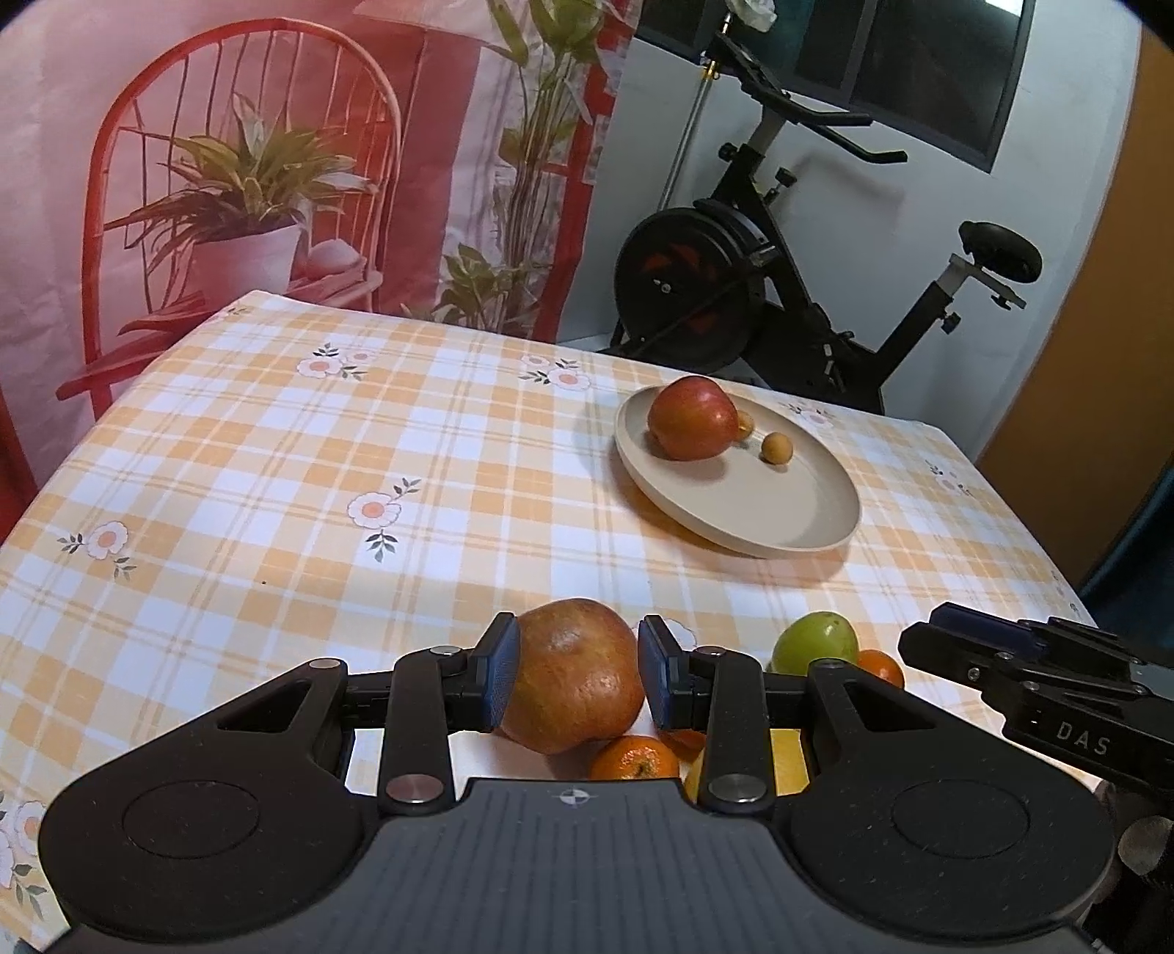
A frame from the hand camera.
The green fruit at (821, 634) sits 24.4 cm from the camera.
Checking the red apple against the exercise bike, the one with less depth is the red apple.
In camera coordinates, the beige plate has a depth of 38.2 cm.
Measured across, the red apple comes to 6.0 cm.
